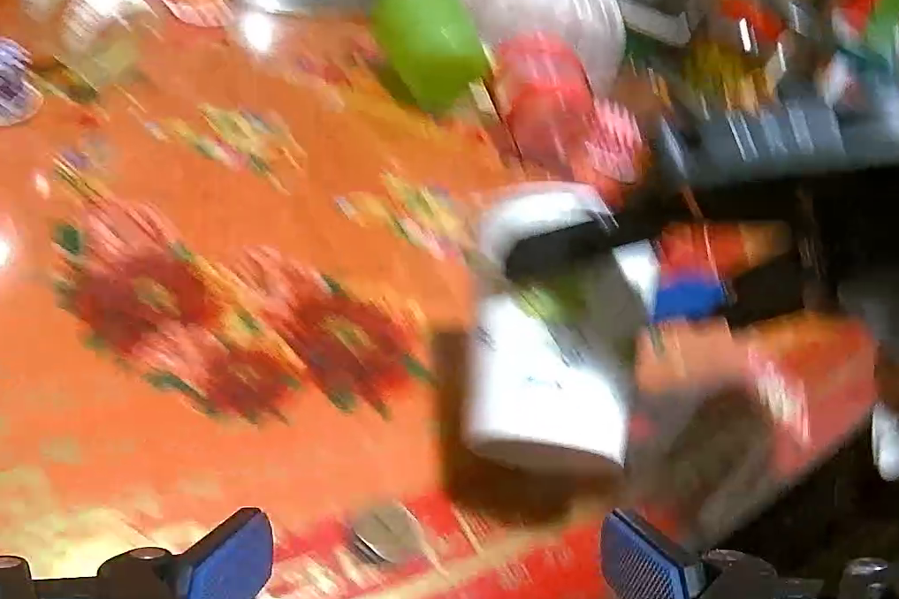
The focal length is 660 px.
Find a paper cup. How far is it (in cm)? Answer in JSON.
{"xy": [550, 346], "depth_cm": 19.9}
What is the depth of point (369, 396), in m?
0.241
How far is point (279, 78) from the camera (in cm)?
38.9
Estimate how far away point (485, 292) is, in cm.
21.2
